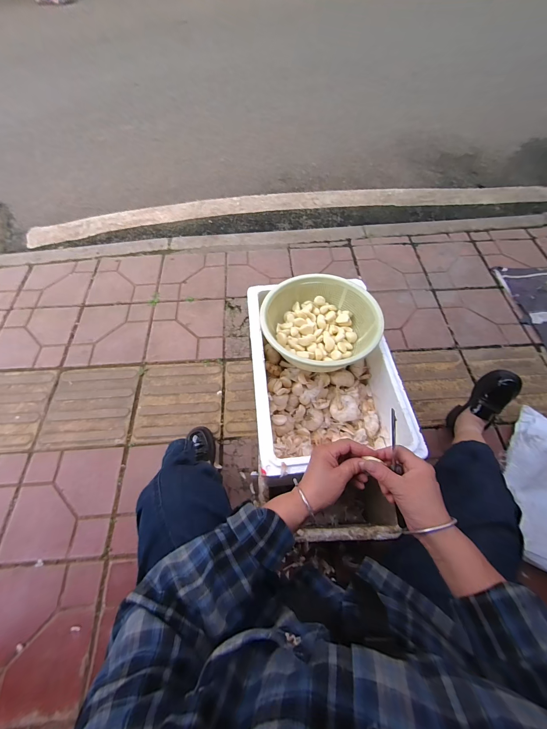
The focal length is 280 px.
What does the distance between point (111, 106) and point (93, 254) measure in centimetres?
155.4

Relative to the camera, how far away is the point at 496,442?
91.7 centimetres

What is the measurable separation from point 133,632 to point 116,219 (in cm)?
181.0

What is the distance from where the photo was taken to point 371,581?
0.434 metres

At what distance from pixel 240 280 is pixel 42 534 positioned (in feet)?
3.637

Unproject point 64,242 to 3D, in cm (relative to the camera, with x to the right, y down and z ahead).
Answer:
(-111.1, -64.6, 146.4)

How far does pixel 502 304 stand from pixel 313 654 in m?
1.465

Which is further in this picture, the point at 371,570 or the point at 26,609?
the point at 26,609

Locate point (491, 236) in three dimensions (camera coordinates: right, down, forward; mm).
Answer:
(1099, -643, 1387)

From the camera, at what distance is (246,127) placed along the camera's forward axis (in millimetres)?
1904

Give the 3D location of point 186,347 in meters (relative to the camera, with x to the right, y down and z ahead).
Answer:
(-0.342, -0.066, 1.078)

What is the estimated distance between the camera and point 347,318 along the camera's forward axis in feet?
2.163

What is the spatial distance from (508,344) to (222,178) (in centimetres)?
175.2

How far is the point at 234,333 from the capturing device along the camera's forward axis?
1.123 metres

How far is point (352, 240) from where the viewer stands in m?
1.370

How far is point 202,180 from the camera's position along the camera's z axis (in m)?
1.683

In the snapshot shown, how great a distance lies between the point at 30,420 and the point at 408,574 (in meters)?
1.186

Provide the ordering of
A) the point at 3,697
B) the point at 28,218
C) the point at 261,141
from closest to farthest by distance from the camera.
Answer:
the point at 3,697 → the point at 28,218 → the point at 261,141

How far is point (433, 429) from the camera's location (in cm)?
93.0

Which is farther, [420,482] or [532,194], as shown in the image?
[532,194]

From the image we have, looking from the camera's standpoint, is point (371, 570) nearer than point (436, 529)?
No

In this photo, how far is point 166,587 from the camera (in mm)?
314

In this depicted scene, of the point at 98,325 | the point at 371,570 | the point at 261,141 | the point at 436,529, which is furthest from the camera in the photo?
the point at 261,141
